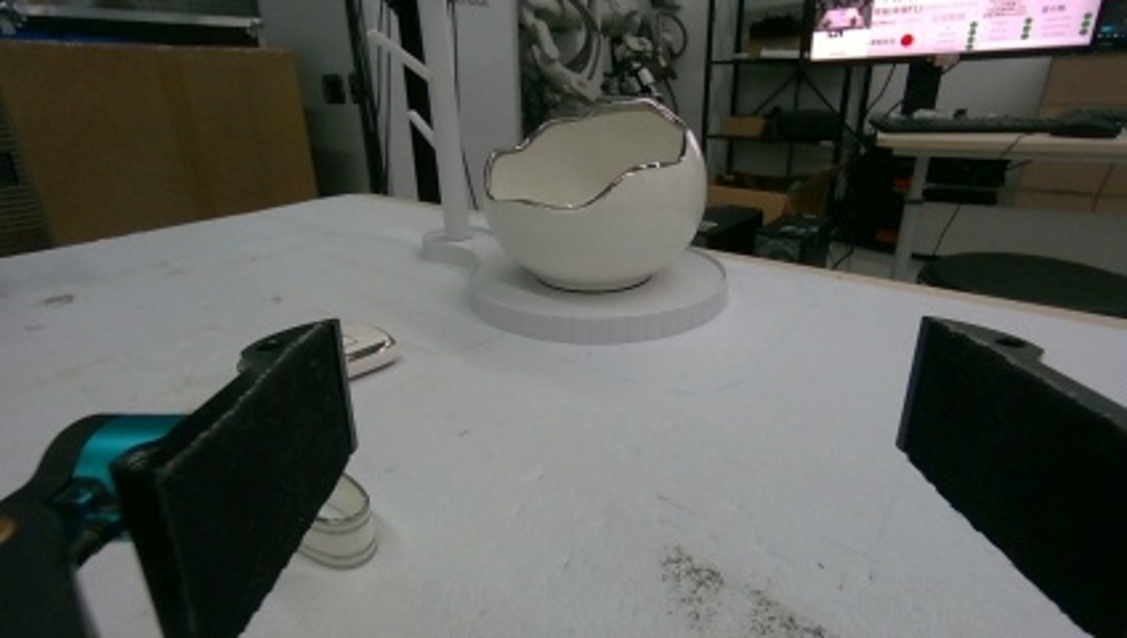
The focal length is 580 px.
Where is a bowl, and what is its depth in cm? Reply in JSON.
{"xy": [604, 166], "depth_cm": 39.1}
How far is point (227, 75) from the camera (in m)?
1.843
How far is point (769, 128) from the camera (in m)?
2.872
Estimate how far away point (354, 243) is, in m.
0.517
